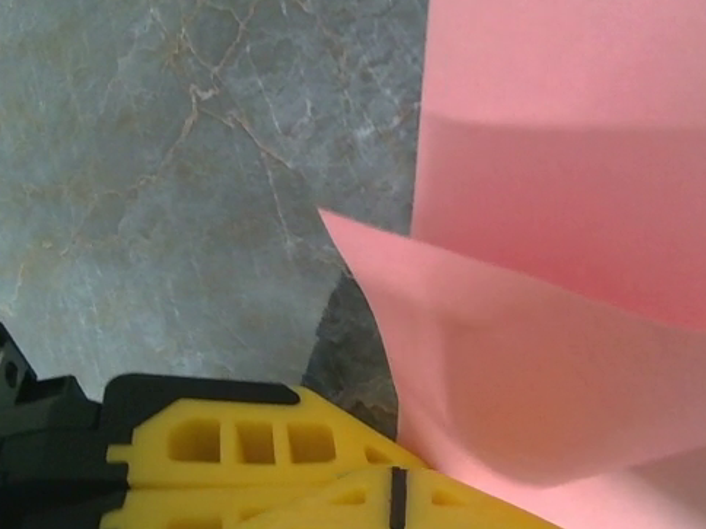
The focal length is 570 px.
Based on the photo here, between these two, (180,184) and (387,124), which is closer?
(387,124)

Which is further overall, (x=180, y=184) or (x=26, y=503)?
(x=180, y=184)

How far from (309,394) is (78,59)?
0.528 feet

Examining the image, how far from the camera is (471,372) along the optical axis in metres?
0.111

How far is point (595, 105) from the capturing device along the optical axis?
0.084 m

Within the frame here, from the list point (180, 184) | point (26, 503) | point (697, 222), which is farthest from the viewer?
point (180, 184)

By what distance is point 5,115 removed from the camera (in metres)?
0.290

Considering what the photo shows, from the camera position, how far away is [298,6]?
0.127 meters

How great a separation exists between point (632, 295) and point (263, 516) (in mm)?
63

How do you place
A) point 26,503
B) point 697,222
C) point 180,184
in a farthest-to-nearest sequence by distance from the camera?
point 180,184
point 26,503
point 697,222

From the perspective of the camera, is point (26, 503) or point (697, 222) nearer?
point (697, 222)

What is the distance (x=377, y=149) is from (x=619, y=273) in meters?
0.055

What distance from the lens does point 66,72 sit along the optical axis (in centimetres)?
22.6

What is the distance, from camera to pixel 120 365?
25.2 cm

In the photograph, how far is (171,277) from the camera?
0.200m

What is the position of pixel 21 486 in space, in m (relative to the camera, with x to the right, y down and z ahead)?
(-0.055, 0.037, 0.098)

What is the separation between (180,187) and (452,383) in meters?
0.110

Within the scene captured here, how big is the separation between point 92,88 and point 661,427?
0.685 feet

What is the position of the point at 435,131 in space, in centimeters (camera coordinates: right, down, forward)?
(1.6, -2.5, 10.7)

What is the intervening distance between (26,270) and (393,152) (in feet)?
0.912

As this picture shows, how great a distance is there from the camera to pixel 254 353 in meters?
0.170

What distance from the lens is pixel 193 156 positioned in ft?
0.564

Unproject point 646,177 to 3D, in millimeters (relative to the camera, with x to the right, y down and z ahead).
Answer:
(43, -13, 80)
